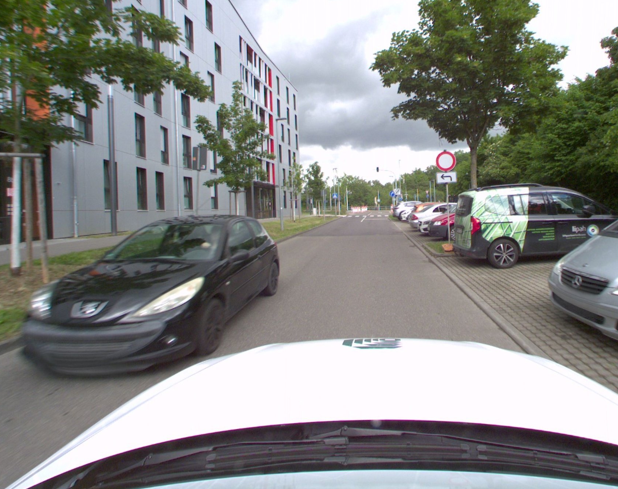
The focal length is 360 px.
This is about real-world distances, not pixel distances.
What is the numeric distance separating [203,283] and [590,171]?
730 inches

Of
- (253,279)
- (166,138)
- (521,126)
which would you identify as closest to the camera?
(253,279)

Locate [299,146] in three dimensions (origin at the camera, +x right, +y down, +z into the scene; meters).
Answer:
(-1.23, -14.33, 52.40)

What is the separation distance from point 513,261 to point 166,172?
69.7 ft

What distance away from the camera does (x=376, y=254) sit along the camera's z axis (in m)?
11.0

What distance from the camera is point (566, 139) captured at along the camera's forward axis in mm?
16391

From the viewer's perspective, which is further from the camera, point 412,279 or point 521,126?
point 521,126

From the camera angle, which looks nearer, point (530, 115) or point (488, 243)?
point (488, 243)

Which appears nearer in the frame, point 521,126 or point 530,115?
point 530,115

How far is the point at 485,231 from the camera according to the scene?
7402 millimetres

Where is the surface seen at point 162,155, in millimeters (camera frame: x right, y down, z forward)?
(-8850, -5510, 23402)

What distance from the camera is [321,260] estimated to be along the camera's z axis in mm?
10295

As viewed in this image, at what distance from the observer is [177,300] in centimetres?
410

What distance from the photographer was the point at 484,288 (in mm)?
5942

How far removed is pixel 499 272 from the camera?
7.07m

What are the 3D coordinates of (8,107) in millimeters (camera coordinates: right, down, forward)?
(-4648, -2170, 6255)

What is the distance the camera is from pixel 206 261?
184 inches

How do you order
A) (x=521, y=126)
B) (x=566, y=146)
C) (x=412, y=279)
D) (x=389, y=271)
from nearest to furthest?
(x=412, y=279) < (x=389, y=271) < (x=521, y=126) < (x=566, y=146)

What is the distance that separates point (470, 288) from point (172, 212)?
2148 centimetres

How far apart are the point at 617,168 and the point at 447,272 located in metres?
10.8

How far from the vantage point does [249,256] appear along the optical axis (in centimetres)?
511

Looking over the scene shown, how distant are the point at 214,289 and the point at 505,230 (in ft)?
20.3

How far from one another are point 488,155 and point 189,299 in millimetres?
28088
